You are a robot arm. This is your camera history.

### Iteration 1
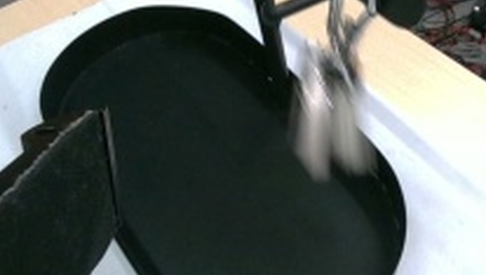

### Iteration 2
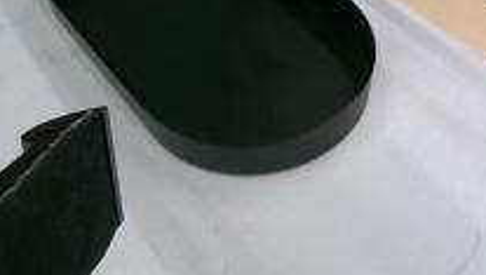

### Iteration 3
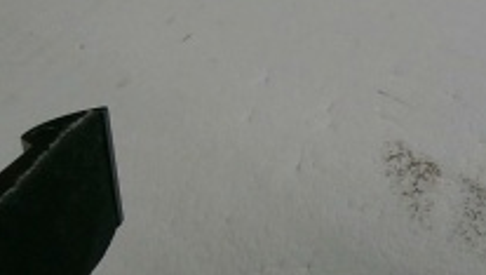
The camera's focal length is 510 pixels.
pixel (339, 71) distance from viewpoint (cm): 19.0
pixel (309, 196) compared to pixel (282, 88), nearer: pixel (309, 196)
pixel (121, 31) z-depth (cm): 22.2
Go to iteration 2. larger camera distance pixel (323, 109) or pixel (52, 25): pixel (52, 25)
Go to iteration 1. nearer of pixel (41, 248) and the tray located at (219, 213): pixel (41, 248)
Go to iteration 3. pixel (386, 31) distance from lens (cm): 19.9
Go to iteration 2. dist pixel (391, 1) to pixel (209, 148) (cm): 19.3
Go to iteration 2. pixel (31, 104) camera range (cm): 34.3
